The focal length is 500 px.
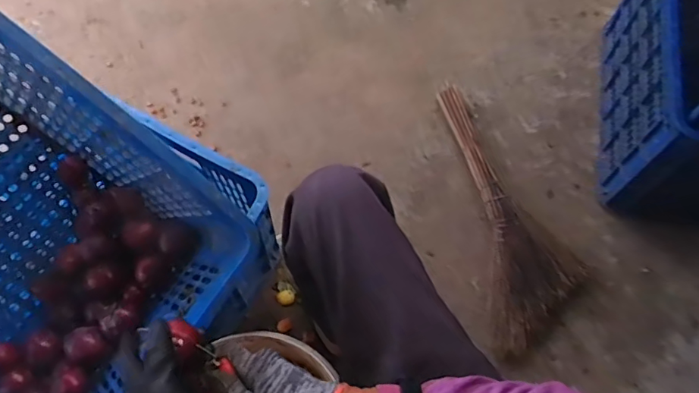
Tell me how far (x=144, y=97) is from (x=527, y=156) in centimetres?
87.5

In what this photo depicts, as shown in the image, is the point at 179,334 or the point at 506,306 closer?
the point at 179,334

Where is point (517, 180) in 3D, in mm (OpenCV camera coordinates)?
(360, -33, 1065)

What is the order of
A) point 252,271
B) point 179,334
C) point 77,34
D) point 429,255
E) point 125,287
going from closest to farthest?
point 179,334 < point 125,287 < point 252,271 < point 429,255 < point 77,34

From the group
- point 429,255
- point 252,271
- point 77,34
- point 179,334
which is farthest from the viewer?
point 77,34

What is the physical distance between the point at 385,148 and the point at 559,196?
0.387m

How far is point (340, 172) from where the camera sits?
22.32 inches

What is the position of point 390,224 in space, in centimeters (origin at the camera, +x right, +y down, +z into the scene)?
(4.7, 3.2, 56.8)

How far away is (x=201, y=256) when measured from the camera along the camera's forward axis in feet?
2.364

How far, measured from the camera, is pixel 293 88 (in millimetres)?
1155

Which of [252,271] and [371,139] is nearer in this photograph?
[252,271]

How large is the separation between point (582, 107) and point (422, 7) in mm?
467

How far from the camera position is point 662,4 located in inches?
37.10

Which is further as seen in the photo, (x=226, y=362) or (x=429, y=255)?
(x=429, y=255)

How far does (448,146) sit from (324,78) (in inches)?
12.92

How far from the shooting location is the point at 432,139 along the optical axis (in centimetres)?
114.2

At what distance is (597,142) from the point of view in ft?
3.637

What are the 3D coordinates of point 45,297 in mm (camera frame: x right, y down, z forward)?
(-452, 149, 738)

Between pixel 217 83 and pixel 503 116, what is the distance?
665 mm

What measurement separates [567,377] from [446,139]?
53.8 centimetres

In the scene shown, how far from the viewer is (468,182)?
3.501 ft

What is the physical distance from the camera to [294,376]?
48.2cm

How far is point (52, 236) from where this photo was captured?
29.56 inches
